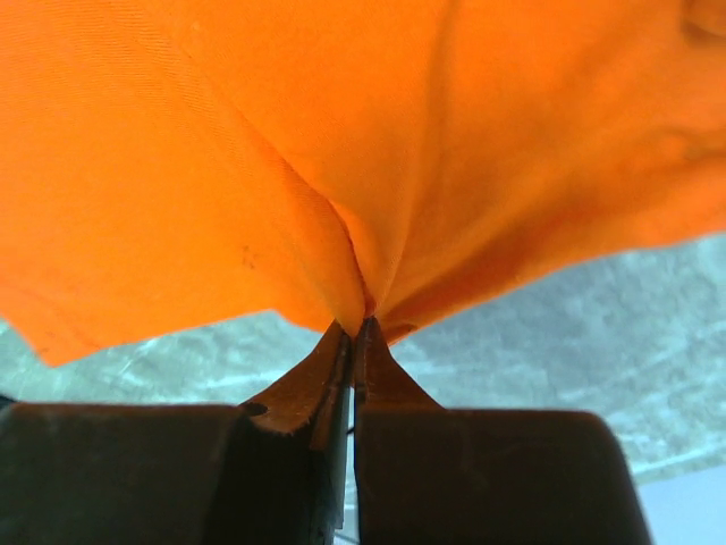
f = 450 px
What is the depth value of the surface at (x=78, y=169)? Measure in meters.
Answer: 0.137 meters
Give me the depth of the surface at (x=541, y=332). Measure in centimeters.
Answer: 19.3 centimeters
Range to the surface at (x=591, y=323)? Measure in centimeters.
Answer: 19.0 centimeters
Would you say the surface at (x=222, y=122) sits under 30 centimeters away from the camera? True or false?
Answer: true
